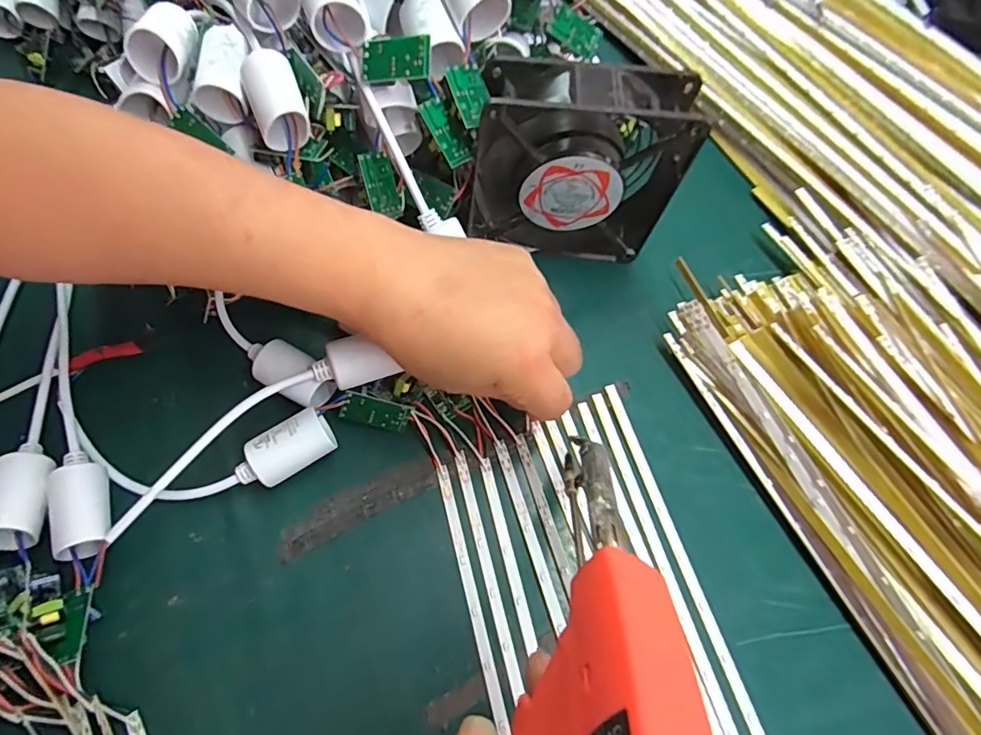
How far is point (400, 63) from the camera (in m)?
0.28
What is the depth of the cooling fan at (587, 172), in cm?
32.9
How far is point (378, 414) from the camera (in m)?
0.30
